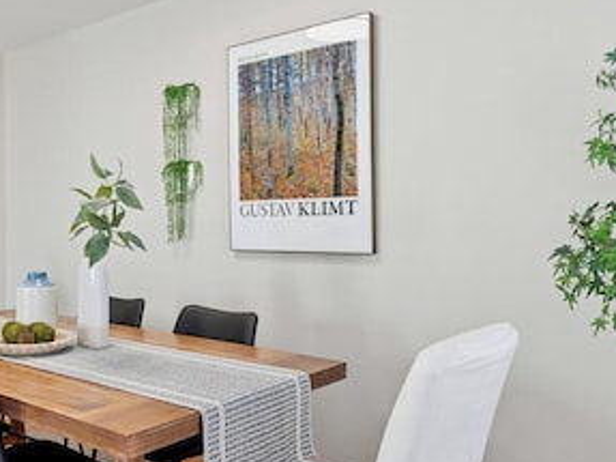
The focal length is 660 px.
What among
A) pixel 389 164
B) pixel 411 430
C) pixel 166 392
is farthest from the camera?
pixel 389 164

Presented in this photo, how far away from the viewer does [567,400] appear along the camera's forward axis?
2.56m

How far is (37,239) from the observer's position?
431cm

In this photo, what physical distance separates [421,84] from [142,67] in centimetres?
172

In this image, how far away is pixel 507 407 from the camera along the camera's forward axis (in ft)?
8.80

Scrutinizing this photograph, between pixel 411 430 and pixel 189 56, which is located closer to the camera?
pixel 411 430

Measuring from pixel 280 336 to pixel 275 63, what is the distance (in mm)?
1317

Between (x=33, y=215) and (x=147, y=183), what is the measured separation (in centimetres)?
117

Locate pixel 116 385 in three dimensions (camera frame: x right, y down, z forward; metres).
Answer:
(-0.53, 0.42, 1.75)

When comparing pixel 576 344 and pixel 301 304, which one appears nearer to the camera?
pixel 576 344

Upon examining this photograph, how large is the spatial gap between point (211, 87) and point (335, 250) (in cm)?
113

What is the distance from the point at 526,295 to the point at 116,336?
1.53 meters

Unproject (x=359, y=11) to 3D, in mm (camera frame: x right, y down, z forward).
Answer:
(206, -963, 2982)

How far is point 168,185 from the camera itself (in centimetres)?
357

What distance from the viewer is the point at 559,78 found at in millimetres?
2539

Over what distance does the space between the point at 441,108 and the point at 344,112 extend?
16.6 inches

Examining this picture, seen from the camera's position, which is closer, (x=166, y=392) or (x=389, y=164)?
(x=166, y=392)

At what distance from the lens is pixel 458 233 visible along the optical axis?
108 inches

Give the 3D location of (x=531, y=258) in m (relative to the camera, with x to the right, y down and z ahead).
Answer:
(0.79, 0.10, 2.60)

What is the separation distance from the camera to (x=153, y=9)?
3683mm

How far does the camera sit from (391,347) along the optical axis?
2.92m

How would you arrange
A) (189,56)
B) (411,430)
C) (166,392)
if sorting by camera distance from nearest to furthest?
(411,430) < (166,392) < (189,56)

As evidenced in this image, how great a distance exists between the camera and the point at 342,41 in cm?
299
